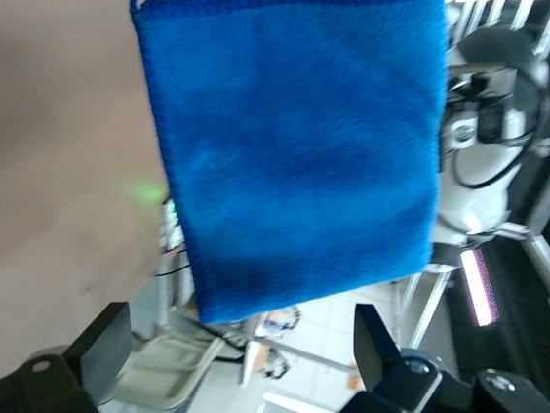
Quick one: lateral offset from the jaws to the towel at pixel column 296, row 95? -> Approximately 2.2 cm to the right.
In the tool frame, what's the up-or-down component of the offset to the towel from the tool axis? -> I'd say 9.7 cm up.
